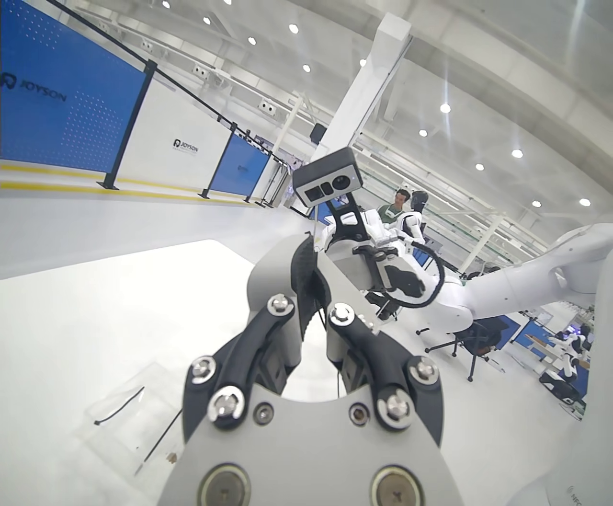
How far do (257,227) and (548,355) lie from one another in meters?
5.658

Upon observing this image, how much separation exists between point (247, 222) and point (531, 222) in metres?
5.664

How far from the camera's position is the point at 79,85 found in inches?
56.04

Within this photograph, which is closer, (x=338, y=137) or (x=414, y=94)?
(x=338, y=137)

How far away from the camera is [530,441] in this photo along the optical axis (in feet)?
6.134

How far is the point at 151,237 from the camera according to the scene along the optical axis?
176.3 cm

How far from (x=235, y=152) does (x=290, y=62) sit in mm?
2652

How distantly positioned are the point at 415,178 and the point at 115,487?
5.863 m

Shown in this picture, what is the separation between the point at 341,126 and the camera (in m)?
2.935

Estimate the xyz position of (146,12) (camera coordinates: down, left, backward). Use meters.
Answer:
(-4.953, 3.436, -4.188)

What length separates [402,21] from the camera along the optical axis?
2.398m

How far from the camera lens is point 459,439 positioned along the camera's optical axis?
1.565m

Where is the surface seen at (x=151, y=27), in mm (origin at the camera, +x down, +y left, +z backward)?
(-4710, 3400, -4334)

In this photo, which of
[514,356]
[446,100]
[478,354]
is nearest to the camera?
[478,354]

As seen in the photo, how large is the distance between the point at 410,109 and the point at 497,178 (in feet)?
7.183

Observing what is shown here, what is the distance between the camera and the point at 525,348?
419.2 centimetres

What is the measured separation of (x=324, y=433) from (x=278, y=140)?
18.477ft

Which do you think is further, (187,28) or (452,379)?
(187,28)

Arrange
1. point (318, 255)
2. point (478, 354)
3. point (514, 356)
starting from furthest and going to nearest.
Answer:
point (514, 356), point (478, 354), point (318, 255)

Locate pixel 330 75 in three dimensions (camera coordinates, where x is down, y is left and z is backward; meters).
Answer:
(-3.406, -0.327, -4.289)

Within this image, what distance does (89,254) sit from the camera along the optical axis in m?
1.274

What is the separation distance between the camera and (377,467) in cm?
4.7
